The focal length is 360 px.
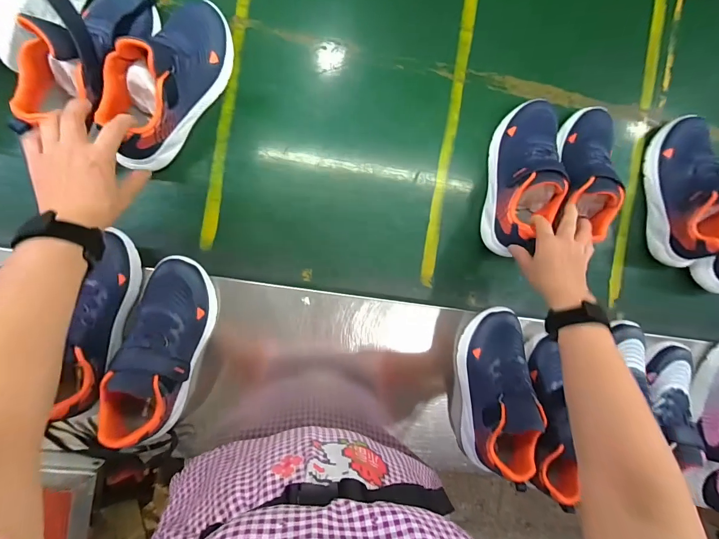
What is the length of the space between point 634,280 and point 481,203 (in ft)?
1.326

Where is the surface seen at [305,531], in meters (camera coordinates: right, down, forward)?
(-0.041, 0.200, 0.273)

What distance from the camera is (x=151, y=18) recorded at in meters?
0.497

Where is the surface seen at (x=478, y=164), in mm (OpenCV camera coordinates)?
(203, -178, 610)

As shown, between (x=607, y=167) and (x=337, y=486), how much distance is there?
22.75 inches

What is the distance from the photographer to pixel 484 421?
0.510m

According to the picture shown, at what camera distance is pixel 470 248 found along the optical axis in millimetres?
615

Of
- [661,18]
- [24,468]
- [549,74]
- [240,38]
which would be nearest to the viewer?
[24,468]

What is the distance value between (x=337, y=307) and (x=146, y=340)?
255 millimetres

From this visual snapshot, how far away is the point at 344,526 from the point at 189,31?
0.602 m

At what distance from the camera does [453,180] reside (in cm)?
61.8

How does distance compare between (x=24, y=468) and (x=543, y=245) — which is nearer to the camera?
(x=24, y=468)

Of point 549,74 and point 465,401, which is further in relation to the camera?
point 549,74

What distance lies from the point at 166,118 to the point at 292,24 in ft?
1.339

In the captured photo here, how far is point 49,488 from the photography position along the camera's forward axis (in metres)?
0.451

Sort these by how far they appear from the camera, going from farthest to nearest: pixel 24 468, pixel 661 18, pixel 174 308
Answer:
pixel 661 18
pixel 174 308
pixel 24 468

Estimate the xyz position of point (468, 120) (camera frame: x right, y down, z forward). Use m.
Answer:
(0.183, -0.251, 0.600)

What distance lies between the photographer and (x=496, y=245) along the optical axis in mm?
576

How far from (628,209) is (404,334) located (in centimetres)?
47.6

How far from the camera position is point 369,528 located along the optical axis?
0.289 meters

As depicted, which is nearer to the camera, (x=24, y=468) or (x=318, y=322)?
(x=24, y=468)

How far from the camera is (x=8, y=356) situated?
263 millimetres

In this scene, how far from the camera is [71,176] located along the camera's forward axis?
34.3 centimetres
